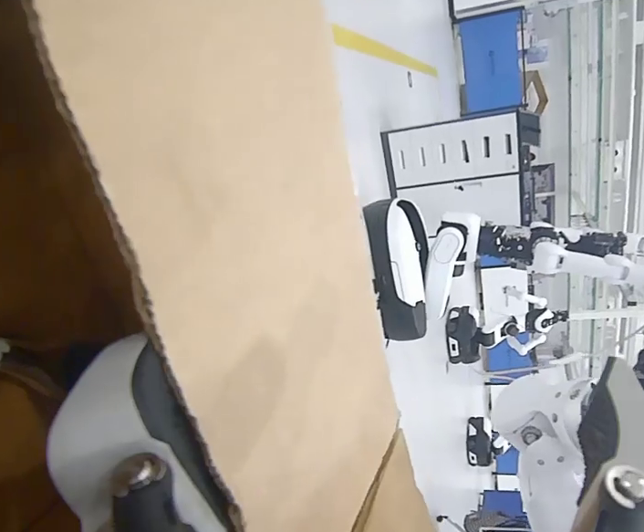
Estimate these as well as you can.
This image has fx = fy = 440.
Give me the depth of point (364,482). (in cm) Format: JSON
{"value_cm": 17.3}
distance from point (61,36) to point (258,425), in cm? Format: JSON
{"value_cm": 9.2}
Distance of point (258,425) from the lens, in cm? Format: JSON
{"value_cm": 11.8}
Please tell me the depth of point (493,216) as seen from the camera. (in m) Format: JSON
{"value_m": 2.781}
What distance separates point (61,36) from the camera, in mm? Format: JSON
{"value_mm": 83}
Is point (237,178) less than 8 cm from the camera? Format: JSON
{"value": false}
